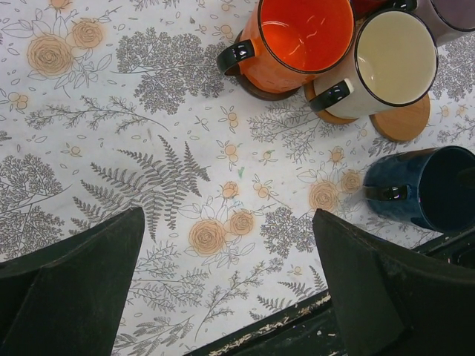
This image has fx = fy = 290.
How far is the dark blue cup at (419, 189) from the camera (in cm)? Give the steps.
True size ≈ 7.8 cm
Opposite edges: (419, 150), (419, 225)
Apparent size = 225 - 150 = 75 px
Distance = focal length · true size / apparent size = 290 · 7.8 / 75 = 30.2 cm
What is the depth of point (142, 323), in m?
0.30
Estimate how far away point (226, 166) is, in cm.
32.1
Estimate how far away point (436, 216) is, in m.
0.31
